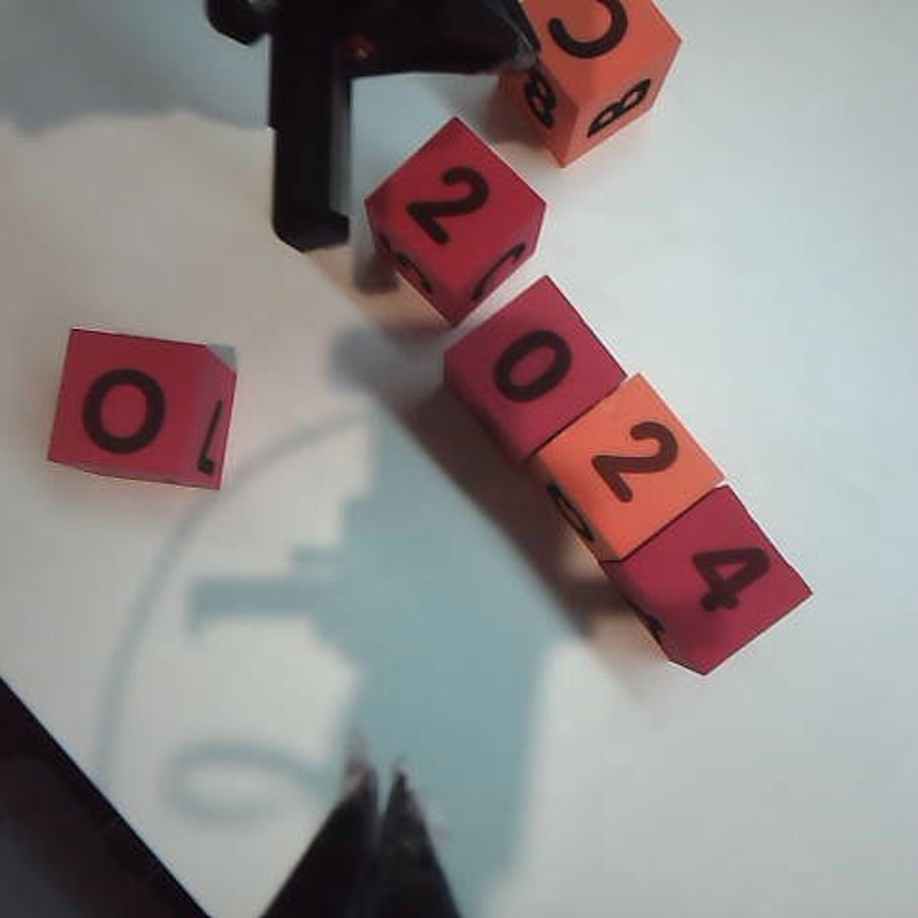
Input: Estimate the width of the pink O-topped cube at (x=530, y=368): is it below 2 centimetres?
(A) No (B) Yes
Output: (A) No
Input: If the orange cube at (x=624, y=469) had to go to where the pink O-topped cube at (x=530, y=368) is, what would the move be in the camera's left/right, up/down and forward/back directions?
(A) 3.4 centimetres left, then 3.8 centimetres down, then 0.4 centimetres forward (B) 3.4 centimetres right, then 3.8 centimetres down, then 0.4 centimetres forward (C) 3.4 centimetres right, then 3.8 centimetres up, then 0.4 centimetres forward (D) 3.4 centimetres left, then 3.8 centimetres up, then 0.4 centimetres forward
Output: (D) 3.4 centimetres left, then 3.8 centimetres up, then 0.4 centimetres forward
